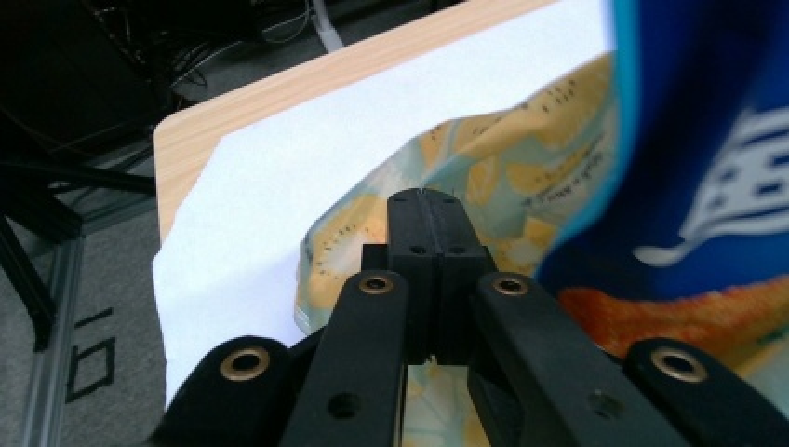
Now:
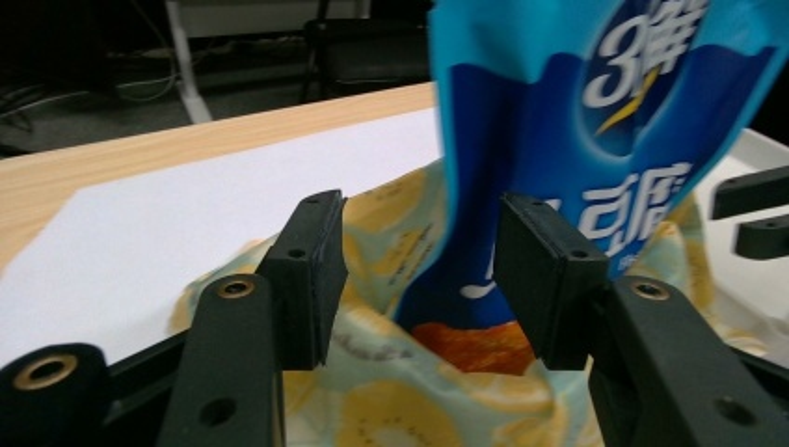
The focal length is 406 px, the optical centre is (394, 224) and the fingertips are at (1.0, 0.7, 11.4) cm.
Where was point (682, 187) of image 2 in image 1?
out of view
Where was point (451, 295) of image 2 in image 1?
[618, 257]
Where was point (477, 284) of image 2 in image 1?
[660, 245]
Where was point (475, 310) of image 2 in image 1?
[654, 279]
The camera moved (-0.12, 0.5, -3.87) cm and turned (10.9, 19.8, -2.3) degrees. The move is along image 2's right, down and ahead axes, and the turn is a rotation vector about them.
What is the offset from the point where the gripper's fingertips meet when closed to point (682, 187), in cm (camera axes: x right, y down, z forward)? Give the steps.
Match in image 1: out of view, so can't triangulate
Depth by eye ≈ 17.5 cm
Right of the camera ≈ 12.6 cm
Down from the camera ≈ -1.6 cm
Offset = (right, down, depth) - fingertips = (12.6, -1.6, 17.5) - (1.0, 0.7, 11.4) = (11.6, -2.3, 6.1) cm
If I closed now, would that point be between the fingertips? no
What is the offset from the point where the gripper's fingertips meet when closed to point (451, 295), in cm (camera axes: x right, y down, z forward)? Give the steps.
Match in image 1: (618, 257)
Lens distortion: small
Without the rotation = (618, 257) rotated by (-10.9, -19.8, 2.3) degrees = (460, 335)
Parallax in y = 335 - 295 = 40 px
Pixels from centre = 335 - 224 = 111 px
Depth = (focal length · move down - pixels from centre · move ahead) / parallax = (406 · 0.5 - 111 · (-3.87)) / 40 = (203 - (-429.57)) / 40 = 632.57 / 40 = 15.8 cm
Right of the camera = (x - centre x) · depth / focal length = (451 - 394) · 15.8 / 406 = 2.2 cm
Down from the camera = (y - centre y) · depth / focal length = (295 - 224) · 15.8 / 406 = 2.8 cm
Offset = (right, down, depth) - fingertips = (2.2, 2.8, 15.8) - (1.0, 0.7, 11.4) = (1.2, 2.1, 4.4) cm
If I closed now, would that point be between the fingertips? no
